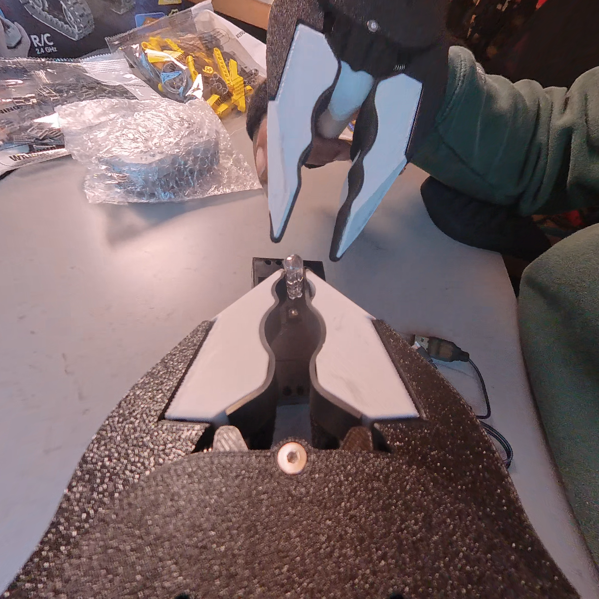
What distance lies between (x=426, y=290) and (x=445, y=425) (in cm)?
20.9

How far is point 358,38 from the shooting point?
0.129 meters

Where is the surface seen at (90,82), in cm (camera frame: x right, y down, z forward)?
(-22.6, -23.5, 27.2)

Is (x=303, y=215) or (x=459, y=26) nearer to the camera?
(x=303, y=215)

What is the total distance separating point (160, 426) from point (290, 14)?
0.181 m

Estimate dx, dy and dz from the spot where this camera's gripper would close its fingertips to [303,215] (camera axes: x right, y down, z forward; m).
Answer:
(0.004, -0.075, 0.114)

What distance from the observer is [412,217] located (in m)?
0.305

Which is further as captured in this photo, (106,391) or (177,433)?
(106,391)

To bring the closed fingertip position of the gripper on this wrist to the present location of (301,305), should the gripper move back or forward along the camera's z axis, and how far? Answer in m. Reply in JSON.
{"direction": "forward", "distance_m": 0.021}

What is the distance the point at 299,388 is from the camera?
170mm

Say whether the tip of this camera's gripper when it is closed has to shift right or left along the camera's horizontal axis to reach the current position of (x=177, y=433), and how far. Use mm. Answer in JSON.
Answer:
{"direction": "left", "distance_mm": 29}

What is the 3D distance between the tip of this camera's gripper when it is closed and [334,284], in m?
0.082

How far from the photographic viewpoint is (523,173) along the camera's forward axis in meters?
0.278

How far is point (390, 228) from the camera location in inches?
11.26

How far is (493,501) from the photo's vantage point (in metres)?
0.049

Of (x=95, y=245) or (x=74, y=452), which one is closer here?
(x=74, y=452)

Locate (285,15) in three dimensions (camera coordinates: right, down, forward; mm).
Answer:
(-7, -137, 121)

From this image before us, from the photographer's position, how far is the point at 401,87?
13.2cm

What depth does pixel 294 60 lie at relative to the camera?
0.122 m

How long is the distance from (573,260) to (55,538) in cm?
33.4

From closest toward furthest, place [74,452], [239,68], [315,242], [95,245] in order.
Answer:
[74,452] → [95,245] → [315,242] → [239,68]

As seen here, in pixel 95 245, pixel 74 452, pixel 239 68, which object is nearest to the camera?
pixel 74 452

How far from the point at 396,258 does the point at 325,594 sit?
260 millimetres

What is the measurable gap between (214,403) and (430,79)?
18.5 cm

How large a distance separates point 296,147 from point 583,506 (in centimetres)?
28.2

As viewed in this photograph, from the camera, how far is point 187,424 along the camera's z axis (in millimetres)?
63

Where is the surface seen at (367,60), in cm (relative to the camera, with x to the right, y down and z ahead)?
(3.7, -13.1, 13.7)
